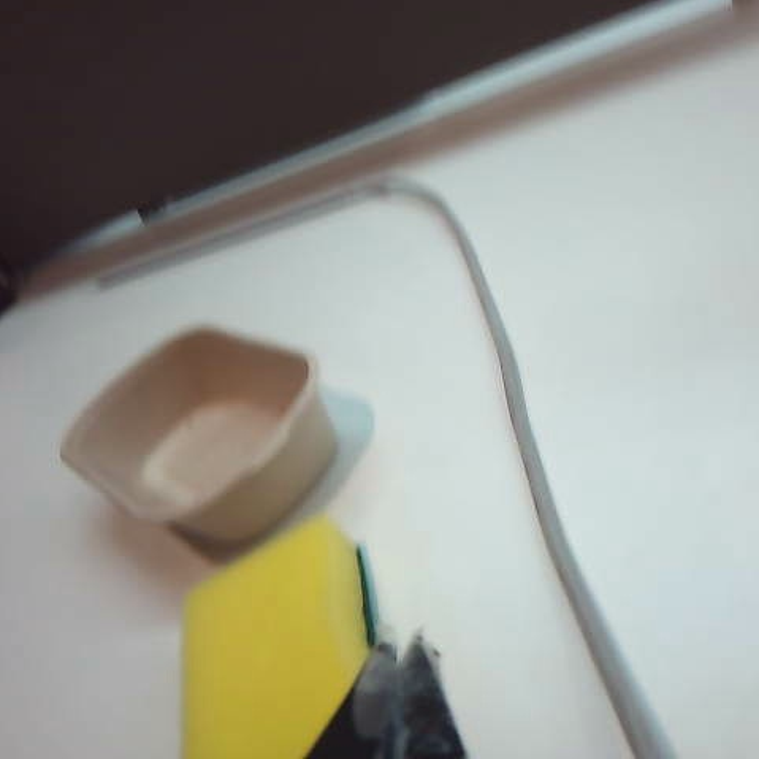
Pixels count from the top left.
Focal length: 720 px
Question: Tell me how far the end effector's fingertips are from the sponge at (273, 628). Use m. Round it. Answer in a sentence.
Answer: Right now, the sponge at (273, 628) is 0.19 meters from the gripper tips.

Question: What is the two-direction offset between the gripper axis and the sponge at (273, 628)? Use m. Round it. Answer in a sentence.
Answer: In the tool frame, pointing the fingers straight at the sponge at (273, 628) calls for a shift of 0.06 meters to the left and 0.13 meters down.

